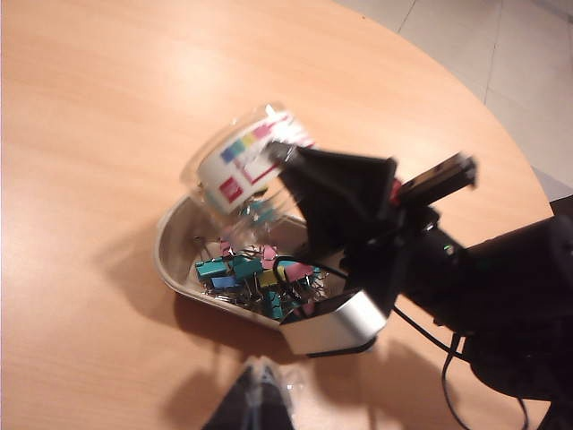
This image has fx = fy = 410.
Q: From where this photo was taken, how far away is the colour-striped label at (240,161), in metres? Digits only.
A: 0.260
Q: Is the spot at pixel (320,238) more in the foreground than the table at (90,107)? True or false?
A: True.
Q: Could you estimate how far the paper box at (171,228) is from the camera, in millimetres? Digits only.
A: 356
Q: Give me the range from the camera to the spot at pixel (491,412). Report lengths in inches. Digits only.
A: 15.6
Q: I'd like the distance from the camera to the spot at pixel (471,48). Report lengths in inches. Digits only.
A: 98.7
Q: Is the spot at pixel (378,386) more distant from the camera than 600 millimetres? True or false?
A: False.
